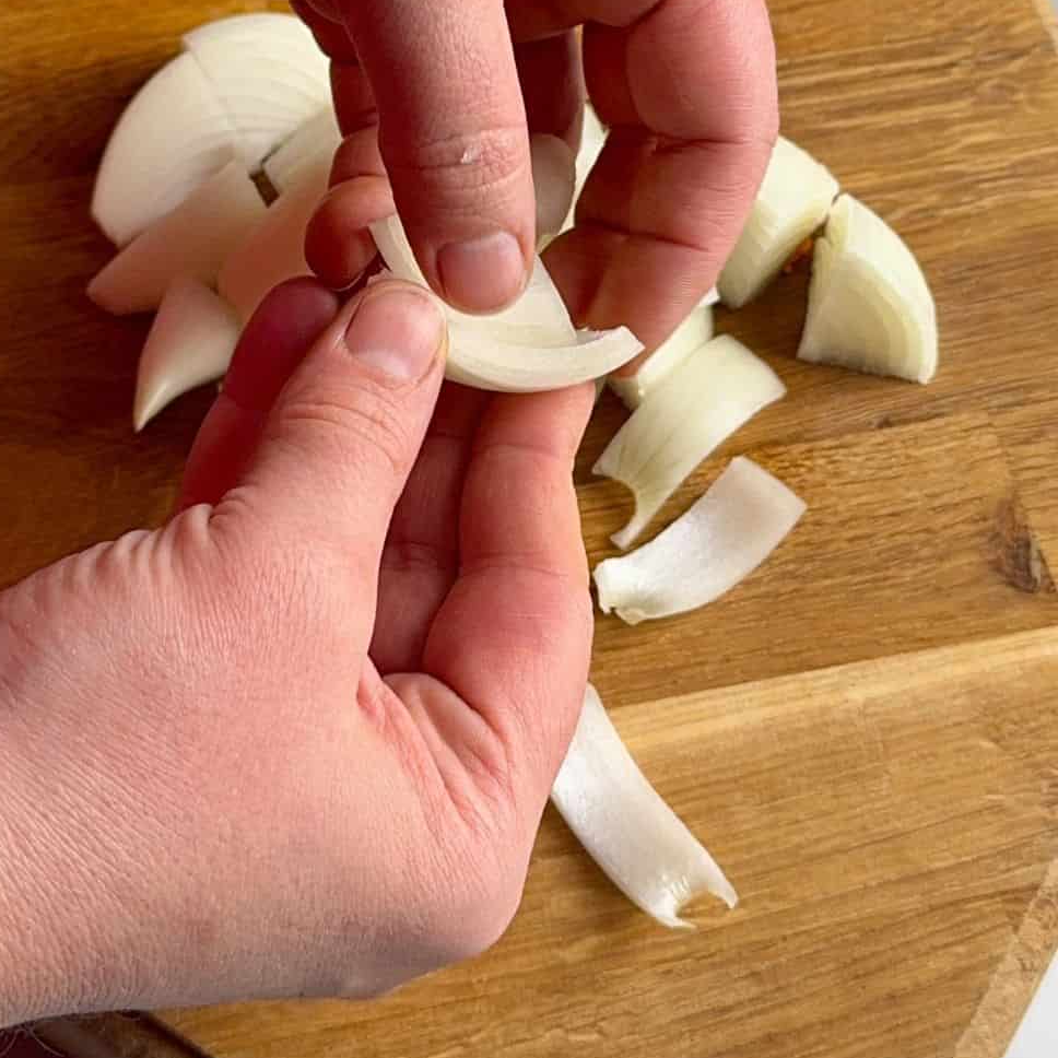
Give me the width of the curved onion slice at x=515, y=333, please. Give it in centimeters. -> 2.2
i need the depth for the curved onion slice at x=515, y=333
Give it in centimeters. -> 44.2
